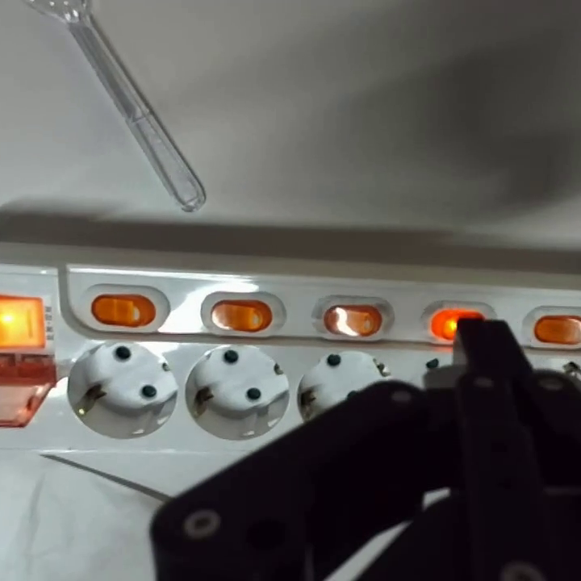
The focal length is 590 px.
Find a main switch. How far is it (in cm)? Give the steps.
Location: (10, 322)
Opposite edges: (11, 295), (11, 351)
Apparent size = 351 − 295 = 56 px
Real size ≈ 2.1 cm
Depth = focal length × real size / apparent size = 590 × 2.1 / 56 = 22.1 cm
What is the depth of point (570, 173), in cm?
25.6
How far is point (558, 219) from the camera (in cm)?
26.2
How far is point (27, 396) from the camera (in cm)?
20.6
